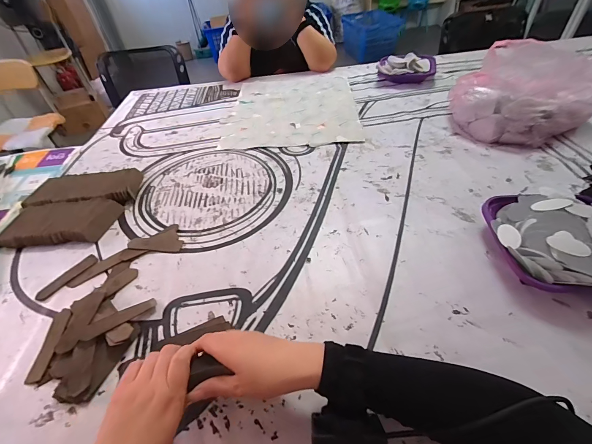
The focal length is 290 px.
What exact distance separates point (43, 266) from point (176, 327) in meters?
0.308

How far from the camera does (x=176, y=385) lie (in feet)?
0.975

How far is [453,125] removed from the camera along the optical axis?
736 mm

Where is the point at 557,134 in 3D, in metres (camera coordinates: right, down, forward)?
(0.586, -0.196, 0.656)

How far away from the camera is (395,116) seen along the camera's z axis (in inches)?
31.79

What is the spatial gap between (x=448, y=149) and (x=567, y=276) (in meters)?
0.375

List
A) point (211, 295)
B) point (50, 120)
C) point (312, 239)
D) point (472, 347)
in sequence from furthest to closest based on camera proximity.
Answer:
point (50, 120), point (312, 239), point (211, 295), point (472, 347)

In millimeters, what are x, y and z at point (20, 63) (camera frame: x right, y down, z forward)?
(-1536, -886, 1634)

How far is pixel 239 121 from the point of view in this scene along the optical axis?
86.0 centimetres

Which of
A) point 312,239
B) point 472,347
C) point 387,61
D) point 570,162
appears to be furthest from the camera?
point 387,61

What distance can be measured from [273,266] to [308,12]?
1057 millimetres

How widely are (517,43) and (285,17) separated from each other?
696mm

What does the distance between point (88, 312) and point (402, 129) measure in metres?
0.772

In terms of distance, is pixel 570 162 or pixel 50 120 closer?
pixel 570 162

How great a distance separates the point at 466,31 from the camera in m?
1.426

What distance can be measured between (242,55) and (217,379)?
1071mm

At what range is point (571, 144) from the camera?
66.2cm

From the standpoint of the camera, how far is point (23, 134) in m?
1.606

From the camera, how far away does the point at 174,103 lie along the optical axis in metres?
0.995

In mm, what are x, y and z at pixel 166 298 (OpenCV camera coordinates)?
(-204, 120, 460)

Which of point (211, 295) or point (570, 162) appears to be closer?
point (211, 295)

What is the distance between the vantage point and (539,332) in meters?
0.380

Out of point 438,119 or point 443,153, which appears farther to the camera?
point 438,119
